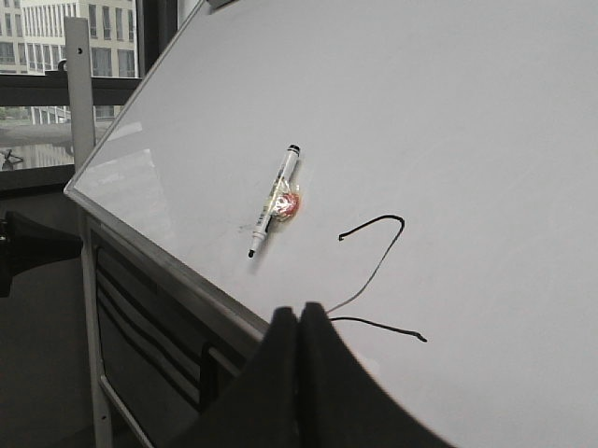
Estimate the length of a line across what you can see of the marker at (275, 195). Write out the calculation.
Real span ≈ 13.5 cm
Endpoints: (250, 257), (296, 145)
Apparent span = sqrt((296 - 250)^2 + (257 - 145)^2) = 121 px
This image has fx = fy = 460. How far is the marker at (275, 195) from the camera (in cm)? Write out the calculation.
Depth = focal length * real span / apparent span = 460 * 13.5 / 121 = 51.3 cm
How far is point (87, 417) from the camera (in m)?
1.20
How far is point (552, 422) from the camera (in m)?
0.29
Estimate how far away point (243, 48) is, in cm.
72.0
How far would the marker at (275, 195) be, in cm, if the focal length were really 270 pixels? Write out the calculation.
Depth = focal length * real span / apparent span = 270 * 13.5 / 121 = 30.1 cm
